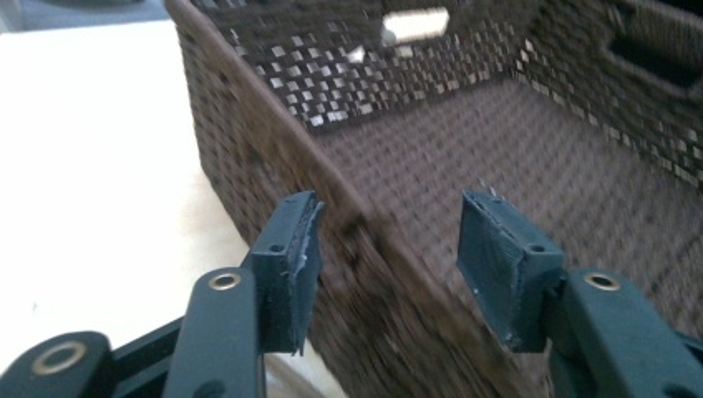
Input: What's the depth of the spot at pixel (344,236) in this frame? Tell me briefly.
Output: It's roughly 4.1 inches from the lens.
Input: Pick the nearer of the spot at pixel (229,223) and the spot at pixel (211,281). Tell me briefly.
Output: That would be the spot at pixel (211,281).
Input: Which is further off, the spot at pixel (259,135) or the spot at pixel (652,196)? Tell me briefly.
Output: It would be the spot at pixel (652,196).
